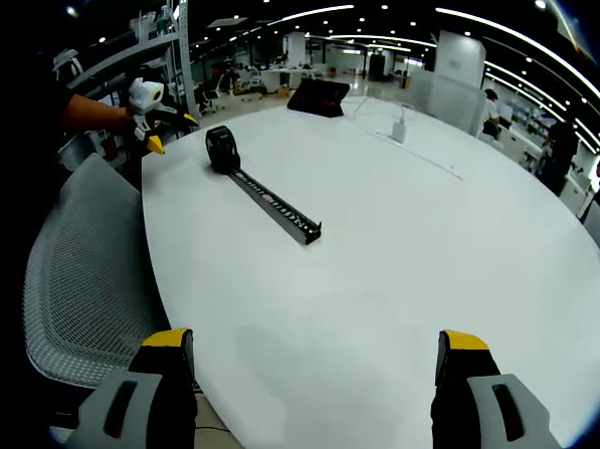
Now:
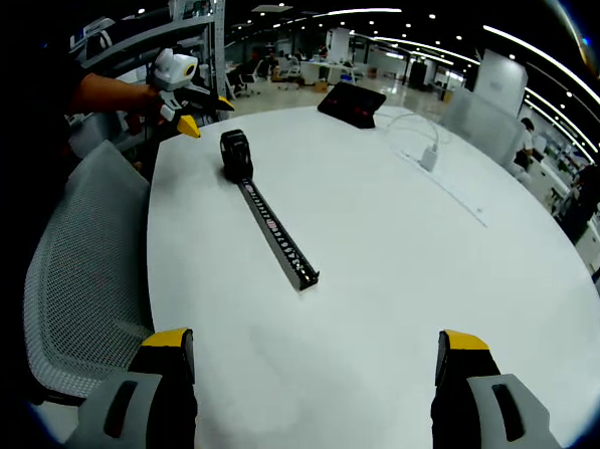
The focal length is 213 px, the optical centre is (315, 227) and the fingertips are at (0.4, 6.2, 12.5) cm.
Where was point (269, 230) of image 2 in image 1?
[267, 202]
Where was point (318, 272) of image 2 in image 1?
[319, 225]
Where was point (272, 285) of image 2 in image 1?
[276, 252]
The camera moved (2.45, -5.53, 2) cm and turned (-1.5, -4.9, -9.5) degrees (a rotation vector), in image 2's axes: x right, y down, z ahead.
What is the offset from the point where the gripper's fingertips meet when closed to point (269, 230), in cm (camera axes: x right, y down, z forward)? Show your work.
Match in image 1: (267, 202)
Lens distortion: small
With the camera's turn undone = (267, 202) rotated by (1.5, 4.9, 9.5) degrees = (291, 191)
Parallax in y = 191 - 230 = -39 px
Pixels from centre = 191 - 227 = -36 px
Depth = (focal length · move down - pixels from centre · move ahead) / parallax = (213 · (-5.53) - (-36) · 2) / (-39) = (-1177.89 - (-72)) / (-39) = -1105.89 / (-39) = 28.4 cm
Right of the camera = (x - centre x) · depth / focal length = (269 - 315) · 28.4 / 213 = -6.1 cm
Down from the camera = (y - centre y) · depth / focal length = (230 - 227) · 28.4 / 213 = 0.4 cm
Offset = (right, down, depth) - fingertips = (-6.1, 0.4, 28.4) - (0.4, 6.2, 12.5) = (-6.5, -5.8, 15.9) cm
Is that point where the fingertips would close? no
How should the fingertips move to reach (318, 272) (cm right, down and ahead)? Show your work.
Match in image 1: (319, 225)
Lens distortion: small
With the camera's turn undone = (319, 225) rotated by (1.5, 4.9, 9.5) degrees = (338, 222)
Parallax in y = 222 - 272 = -50 px
Pixels from centre = 222 - 227 = -5 px
Depth = (focal length · move down - pixels from centre · move ahead) / parallax = (213 · (-5.53) - (-5) · 2) / (-50) = (-1177.89 - (-10)) / (-50) = -1167.89 / (-50) = 23.4 cm
Right of the camera ≈ 0.3 cm
Down from the camera ≈ 5.1 cm
Offset = (right, down, depth) - fingertips = (0.3, 5.1, 23.4) - (0.4, 6.2, 12.5) = (-0.1, -1.1, 10.9) cm
Is that point where the fingertips would close? no
